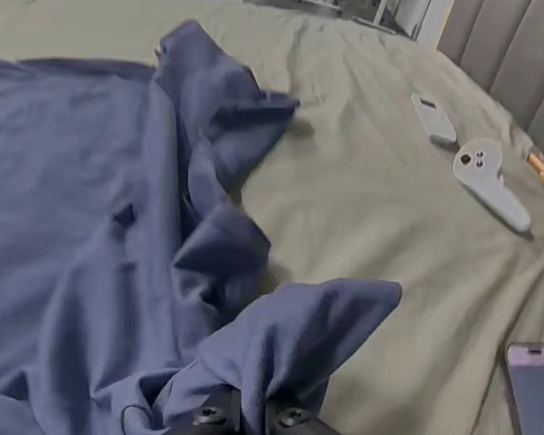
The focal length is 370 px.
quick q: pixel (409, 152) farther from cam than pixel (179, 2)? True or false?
false

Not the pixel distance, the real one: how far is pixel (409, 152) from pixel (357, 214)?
roughly 6 in

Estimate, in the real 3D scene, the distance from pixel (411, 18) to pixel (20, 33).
roughly 144 in

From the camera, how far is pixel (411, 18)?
roughly 125 in

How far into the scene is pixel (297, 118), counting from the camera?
roughly 17 in

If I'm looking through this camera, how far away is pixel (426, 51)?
roughly 35 in

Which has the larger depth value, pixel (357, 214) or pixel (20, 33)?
pixel (20, 33)

